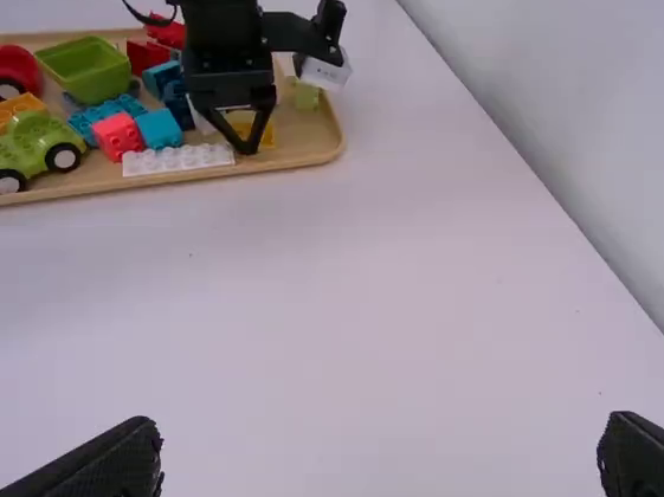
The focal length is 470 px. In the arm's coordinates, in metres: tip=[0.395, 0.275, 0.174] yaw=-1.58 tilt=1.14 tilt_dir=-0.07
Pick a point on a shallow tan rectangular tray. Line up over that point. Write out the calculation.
Shallow tan rectangular tray: at (309, 135)
Spot straight below the gripper: below the picture
Gap right in the picture ≈ -0.050 m
Gap up in the picture ≈ 0.377 m
Picture right, in the arm's axes = (cos(yaw), sin(yaw)) = (cos(-1.58), sin(-1.58)) = (-0.009, -1.000)
Picture up, in the arm's axes = (-sin(yaw), cos(yaw)) = (1.000, -0.009)
Move = gap right × picture right + gap up × picture up = -0.050 × (-0.009, -1.000) + 0.377 × (1.000, -0.009) = (0.377, 0.047) m
New position = tip + move = (0.395, 0.275) + (0.377, 0.047) = (0.772, 0.322) m
Length of the move = √(0.377² + 0.047²) = 0.380 m
Already lined up (within 0.02 m)? 0.380 ≥ 0.02, so no
